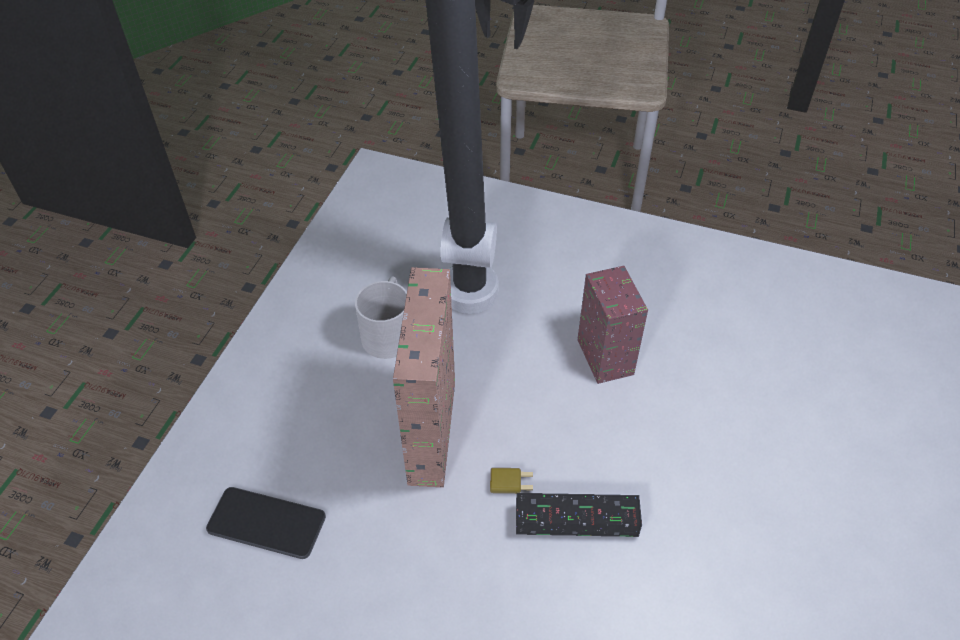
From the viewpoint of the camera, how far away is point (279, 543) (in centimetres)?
124.3

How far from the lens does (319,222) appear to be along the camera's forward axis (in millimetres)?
1665

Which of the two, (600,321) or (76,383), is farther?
(76,383)

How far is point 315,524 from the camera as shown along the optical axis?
126.1 centimetres

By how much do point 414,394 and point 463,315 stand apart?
40.8cm

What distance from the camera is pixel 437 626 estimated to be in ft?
3.85

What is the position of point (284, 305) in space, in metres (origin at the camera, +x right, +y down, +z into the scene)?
(-0.337, -0.025, 1.534)

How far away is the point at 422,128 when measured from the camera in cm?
291.4

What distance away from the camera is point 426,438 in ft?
3.95

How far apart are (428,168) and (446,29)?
0.74m

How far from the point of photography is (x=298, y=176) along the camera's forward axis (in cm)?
276.6

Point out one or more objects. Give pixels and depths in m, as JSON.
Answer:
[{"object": "plug", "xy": [508, 480], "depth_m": 1.295}]

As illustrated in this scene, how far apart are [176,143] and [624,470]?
2111 mm

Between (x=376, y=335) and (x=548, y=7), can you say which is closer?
(x=376, y=335)

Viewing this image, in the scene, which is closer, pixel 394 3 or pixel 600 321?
pixel 600 321

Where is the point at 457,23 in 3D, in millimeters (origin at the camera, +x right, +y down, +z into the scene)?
(-26, -341, 1022)

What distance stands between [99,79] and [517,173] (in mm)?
1214

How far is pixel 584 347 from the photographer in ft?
4.75
